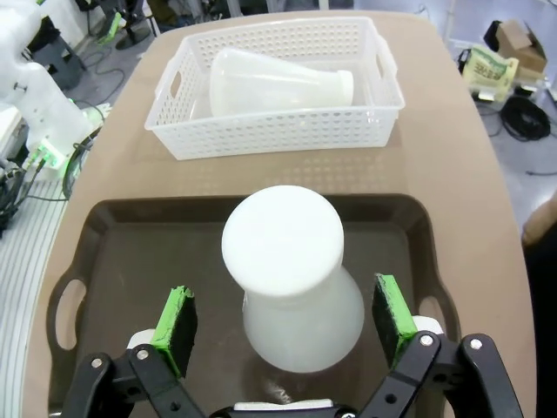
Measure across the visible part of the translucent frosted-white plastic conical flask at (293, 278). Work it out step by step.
Real size: about 3.9 cm
Edges: (245, 292), (341, 266)
Size in pixels = sqrt((341 - 245)^2 + (292 - 266)^2) = 99 px
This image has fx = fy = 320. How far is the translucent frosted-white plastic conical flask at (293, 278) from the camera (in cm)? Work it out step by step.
Distance from the camera = focal length * real size / size in pixels = 320 * 3.9 / 99 = 12.6 cm
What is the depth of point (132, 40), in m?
2.405
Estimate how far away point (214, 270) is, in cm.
31.2
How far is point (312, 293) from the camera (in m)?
0.119
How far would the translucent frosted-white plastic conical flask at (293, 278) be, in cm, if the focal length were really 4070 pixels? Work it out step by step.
Distance from the camera = focal length * real size / size in pixels = 4070 * 3.9 / 99 = 160.3 cm
